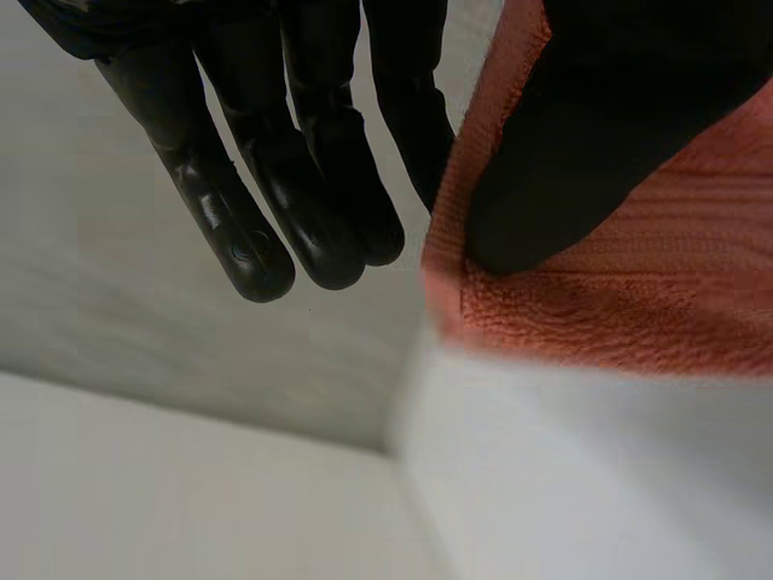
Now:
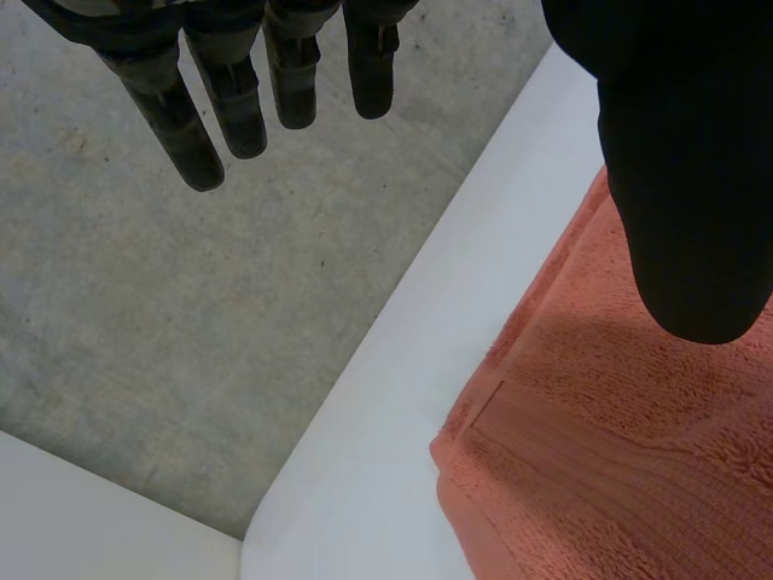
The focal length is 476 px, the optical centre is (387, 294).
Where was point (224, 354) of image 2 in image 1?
[337, 293]
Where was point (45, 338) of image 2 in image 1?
[172, 317]
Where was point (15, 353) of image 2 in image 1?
[150, 337]
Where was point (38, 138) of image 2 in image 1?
[106, 121]
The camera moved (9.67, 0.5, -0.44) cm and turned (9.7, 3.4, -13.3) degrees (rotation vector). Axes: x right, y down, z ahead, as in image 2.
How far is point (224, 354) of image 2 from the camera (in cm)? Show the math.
Same point in image 1: (337, 293)
Lens distortion: small
Corrected for the turn = (337, 293) rotated by (-9.7, -3.4, 13.3) degrees = (300, 359)
Shift in x = 300 - 224 = 76 px
Pixels from centre = 300 - 387 = -87 px
Depth = (focal length * move right - pixels from centre * move ahead) / shift = (476 * 9.67 - (-87) * (-0.44)) / 76 = (4602.92 - 38.28) / 76 = 4564.64 / 76 = 60.1 cm
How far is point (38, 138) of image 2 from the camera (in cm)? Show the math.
Same point in image 1: (106, 121)
Lens distortion: small
Corrected for the turn = (106, 121) rotated by (-9.7, -3.4, 13.3) degrees = (122, 142)
Shift in x = 122 - 38 = 84 px
Pixels from centre = 122 - 387 = -265 px
Depth = (focal length * move right - pixels from centre * move ahead) / shift = (476 * 9.67 - (-265) * (-0.44)) / 84 = (4602.92 - 116.6) / 84 = 4486.32 / 84 = 53.4 cm
